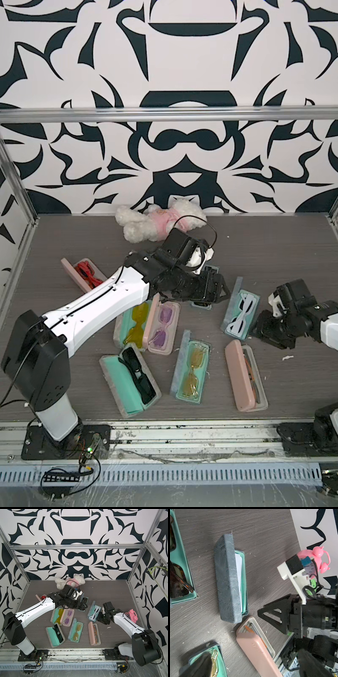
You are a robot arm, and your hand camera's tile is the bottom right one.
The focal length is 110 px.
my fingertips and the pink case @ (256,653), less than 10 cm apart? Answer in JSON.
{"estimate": false}
